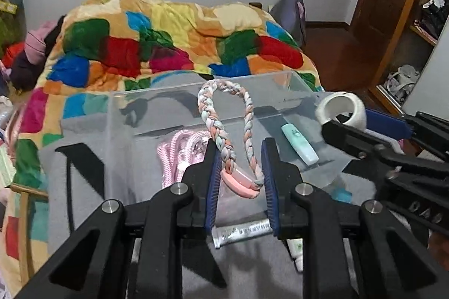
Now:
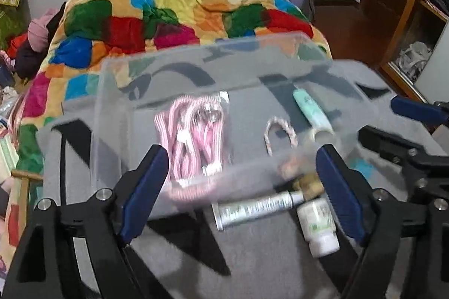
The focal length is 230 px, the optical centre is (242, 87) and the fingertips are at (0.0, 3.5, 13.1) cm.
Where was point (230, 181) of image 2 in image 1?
[226, 205]
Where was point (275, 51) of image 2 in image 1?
[266, 81]
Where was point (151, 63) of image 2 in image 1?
[147, 88]
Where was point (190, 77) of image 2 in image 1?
[186, 106]
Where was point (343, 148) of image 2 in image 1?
[327, 178]
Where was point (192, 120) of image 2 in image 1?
[191, 152]
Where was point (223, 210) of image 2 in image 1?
[220, 231]
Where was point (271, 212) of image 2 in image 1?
[261, 233]
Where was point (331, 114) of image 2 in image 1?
[316, 146]
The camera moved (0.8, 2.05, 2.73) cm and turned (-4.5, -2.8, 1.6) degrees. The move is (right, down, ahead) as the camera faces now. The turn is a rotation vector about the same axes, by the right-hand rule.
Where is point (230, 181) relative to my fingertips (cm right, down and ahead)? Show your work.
Same point in image 1: (226, 205)
Lens distortion: too large to triangulate
Estimated depth ~ 16.1 cm
Right of the camera ~ -0.9 cm
Down from the camera ~ 7.0 cm
Offset = (right, down, depth) - fingertips = (-0.9, 7.0, 16.1) - (0.0, 3.5, 13.1) = (-0.9, 3.5, 3.0) cm
Would closing now pinch that exact spot? no
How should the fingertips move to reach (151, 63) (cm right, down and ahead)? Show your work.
Same point in image 1: (147, 88)
Lens distortion: too large to triangulate
Estimated depth ~ 24.2 cm
Right of the camera ~ -10.3 cm
Down from the camera ~ -2.7 cm
Offset = (right, down, depth) - fingertips = (-10.3, -2.7, 24.2) - (0.0, 3.5, 13.1) = (-10.3, -6.2, 11.1) cm
Would closing now pinch that exact spot? no
